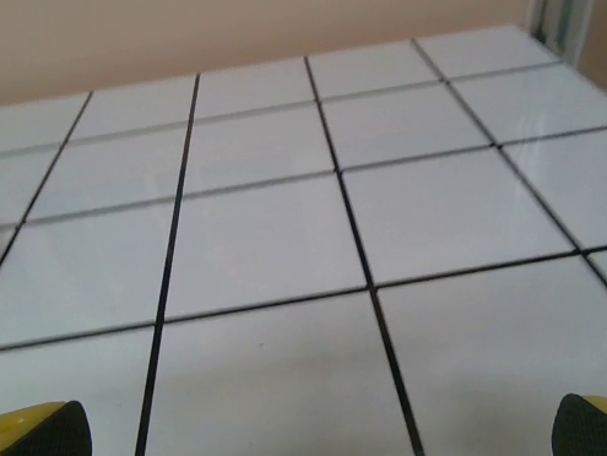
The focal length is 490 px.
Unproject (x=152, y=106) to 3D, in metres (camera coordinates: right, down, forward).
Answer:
(-0.126, -0.102, 0.411)

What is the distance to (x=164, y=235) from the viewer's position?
0.27 meters

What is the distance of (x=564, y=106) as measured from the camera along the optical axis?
0.33m

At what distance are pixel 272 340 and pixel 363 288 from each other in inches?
1.94

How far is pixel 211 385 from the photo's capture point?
0.19 m

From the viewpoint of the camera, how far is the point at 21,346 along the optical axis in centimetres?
22.4

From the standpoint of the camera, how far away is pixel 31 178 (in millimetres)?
344

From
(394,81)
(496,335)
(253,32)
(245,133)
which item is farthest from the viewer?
(253,32)

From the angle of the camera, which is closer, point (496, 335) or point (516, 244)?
point (496, 335)

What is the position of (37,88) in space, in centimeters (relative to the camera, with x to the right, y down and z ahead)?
(-25.1, -13.1, 46.2)

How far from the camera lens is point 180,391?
194mm

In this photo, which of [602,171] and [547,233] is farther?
[602,171]

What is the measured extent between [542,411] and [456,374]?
32mm

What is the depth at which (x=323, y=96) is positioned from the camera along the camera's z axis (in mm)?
385

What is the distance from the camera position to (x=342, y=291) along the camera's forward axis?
22.6cm

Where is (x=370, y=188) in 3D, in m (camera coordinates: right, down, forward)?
(0.039, -0.023, 0.284)

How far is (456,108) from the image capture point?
0.34 metres

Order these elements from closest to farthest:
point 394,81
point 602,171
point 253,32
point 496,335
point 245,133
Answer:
point 496,335, point 602,171, point 245,133, point 394,81, point 253,32

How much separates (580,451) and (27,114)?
0.48 m

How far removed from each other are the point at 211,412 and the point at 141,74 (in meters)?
0.37

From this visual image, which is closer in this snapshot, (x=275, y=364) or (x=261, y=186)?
(x=275, y=364)

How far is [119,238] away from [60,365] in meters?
0.09

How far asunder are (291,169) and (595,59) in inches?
12.56
